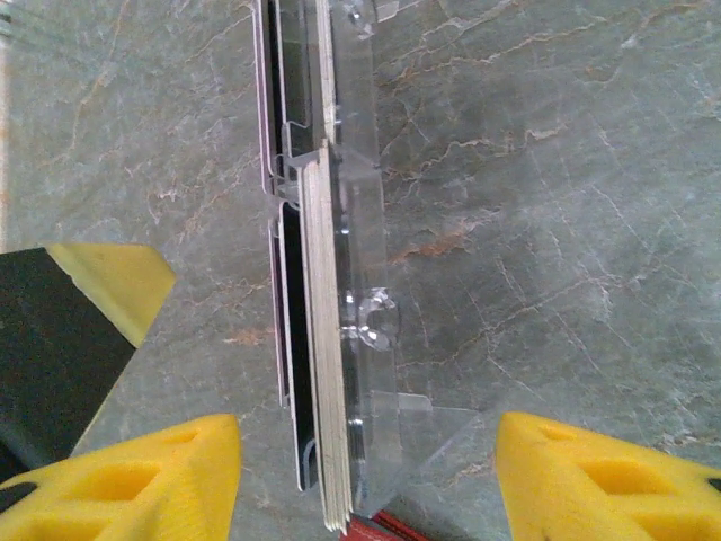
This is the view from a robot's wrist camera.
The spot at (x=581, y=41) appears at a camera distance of 17.6 centimetres.
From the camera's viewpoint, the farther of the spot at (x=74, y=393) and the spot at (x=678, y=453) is the spot at (x=678, y=453).
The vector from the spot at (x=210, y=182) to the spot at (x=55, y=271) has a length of 19.3 centimetres.
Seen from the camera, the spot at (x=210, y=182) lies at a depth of 29.7 centimetres.
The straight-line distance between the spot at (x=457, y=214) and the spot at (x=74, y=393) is 16.0 centimetres.
